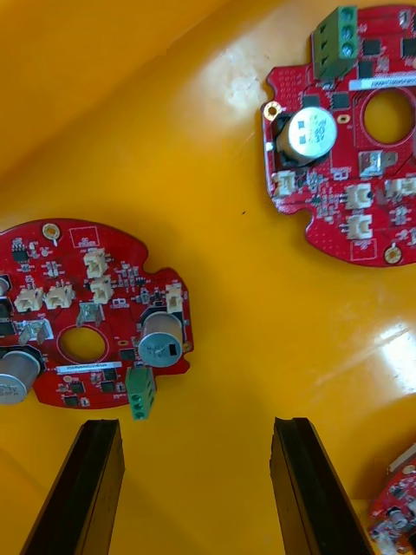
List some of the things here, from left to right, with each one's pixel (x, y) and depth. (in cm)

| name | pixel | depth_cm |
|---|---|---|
| red circuit board | [45, 254] | 12.3 |
| red circuit board | [382, 62] | 11.9 |

